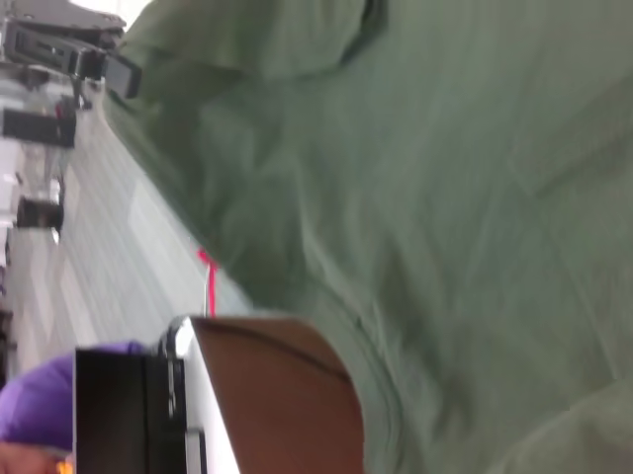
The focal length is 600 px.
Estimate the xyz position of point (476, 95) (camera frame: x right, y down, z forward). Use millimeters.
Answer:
(70, -65, 273)

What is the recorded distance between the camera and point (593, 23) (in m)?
0.230

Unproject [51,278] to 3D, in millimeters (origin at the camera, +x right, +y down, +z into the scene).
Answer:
(-868, 130, 1942)

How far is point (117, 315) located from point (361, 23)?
122.2 centimetres

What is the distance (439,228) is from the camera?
288 millimetres

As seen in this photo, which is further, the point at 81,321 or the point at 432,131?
the point at 81,321

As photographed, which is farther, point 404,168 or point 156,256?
point 156,256

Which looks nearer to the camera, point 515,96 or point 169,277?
point 515,96

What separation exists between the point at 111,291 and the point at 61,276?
486 mm

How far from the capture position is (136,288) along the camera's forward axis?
132.0cm

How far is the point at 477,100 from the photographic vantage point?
27.3cm

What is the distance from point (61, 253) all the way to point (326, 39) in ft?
5.638

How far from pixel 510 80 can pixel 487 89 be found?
0.47 inches

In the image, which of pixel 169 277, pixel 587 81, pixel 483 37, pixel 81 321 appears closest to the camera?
pixel 587 81

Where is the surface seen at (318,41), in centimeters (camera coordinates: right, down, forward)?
(-0.2, -12.0, 36.6)

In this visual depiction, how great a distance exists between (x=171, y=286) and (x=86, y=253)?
1.948 feet

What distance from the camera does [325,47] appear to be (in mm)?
361

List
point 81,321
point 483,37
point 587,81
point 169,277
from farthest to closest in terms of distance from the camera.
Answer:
point 81,321, point 169,277, point 483,37, point 587,81

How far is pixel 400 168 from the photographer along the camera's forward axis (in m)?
0.311

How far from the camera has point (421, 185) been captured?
0.298 metres

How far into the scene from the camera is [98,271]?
1553mm

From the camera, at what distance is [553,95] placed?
0.244m
